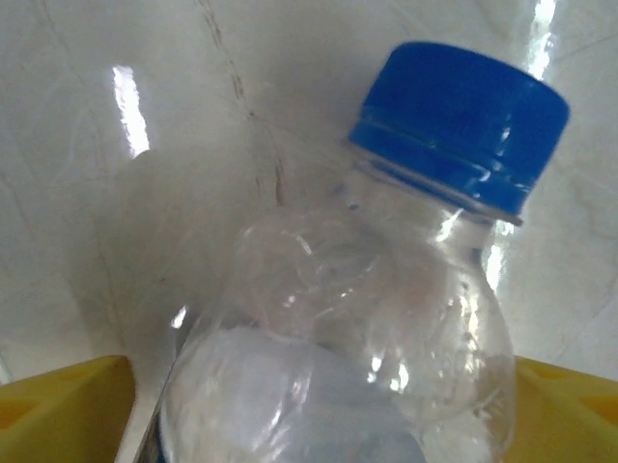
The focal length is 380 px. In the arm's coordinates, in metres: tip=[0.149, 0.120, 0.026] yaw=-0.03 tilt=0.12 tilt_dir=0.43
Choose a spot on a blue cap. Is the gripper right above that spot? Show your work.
Blue cap: at (459, 121)
Where the gripper would land: (301, 340)
Error right in the picture ≈ 0.026 m
Error up in the picture ≈ 0.061 m
Picture right, in the arm's axes = (cos(yaw), sin(yaw)) = (cos(-0.03), sin(-0.03)) = (1.000, -0.030)
Picture up, in the arm's axes = (-sin(yaw), cos(yaw)) = (0.030, 1.000)
Move = error right · picture right + error up · picture up = 0.026 · (1.000, -0.030) + 0.061 · (0.030, 1.000) = (0.028, 0.060) m
Target = tip + move = (0.149, 0.120) + (0.028, 0.060) = (0.177, 0.180) m
Distance to move = √(0.028² + 0.060²) = 0.066 m
Lined up (within 0.02 m)? 0.066 ≥ 0.02, so no
